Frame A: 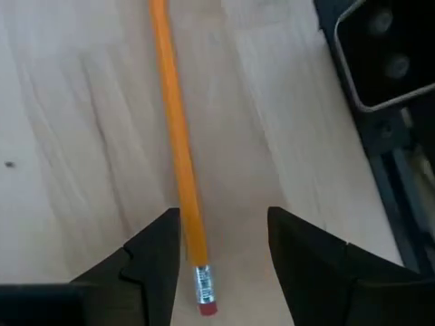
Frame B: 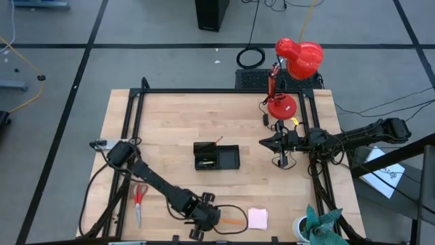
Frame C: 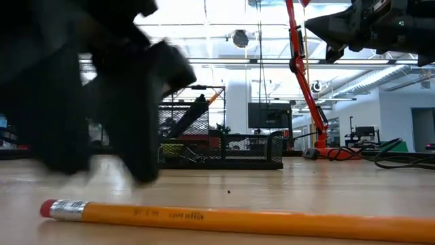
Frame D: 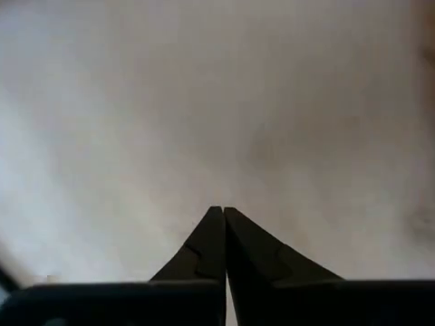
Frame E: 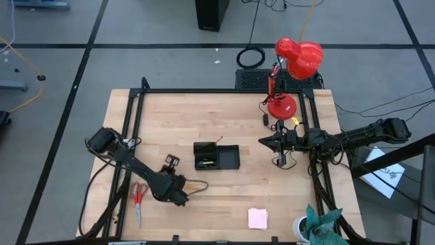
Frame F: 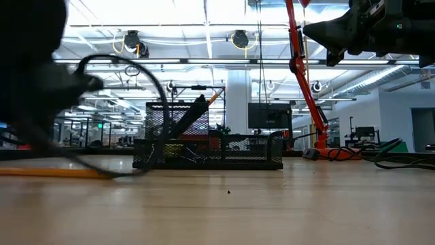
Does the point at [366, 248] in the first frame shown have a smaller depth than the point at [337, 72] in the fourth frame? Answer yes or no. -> No.
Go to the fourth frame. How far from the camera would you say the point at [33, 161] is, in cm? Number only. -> 18.8
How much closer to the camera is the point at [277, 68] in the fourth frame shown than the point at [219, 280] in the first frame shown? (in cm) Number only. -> 2.5
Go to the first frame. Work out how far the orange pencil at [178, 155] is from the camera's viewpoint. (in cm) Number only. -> 11.9
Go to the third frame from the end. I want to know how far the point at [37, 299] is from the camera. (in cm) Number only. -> 3.3
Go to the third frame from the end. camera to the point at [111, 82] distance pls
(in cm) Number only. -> 12.2
